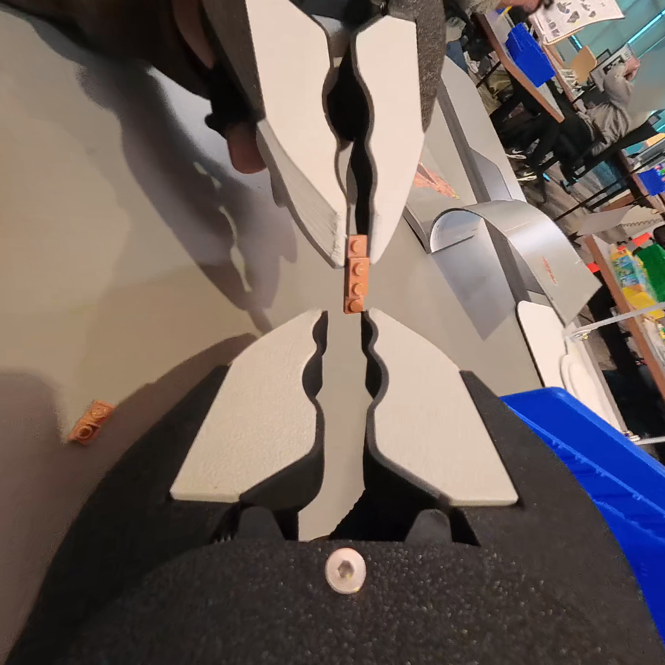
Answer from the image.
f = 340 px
[request] How do the spot at column 67, row 83 and the spot at column 344, row 81 compare, which is closer to the camera?
[reply] spot at column 344, row 81
[request] Give me the depth of the spot at column 165, row 427. Give it in cm.
[reply] 7.8
[request] How far from the spot at column 348, row 59 is the spot at column 344, row 81, in cm?
[reply] 0.7
[request] Quick one: depth of the spot at column 502, row 131, in cm?
[reply] 370.9
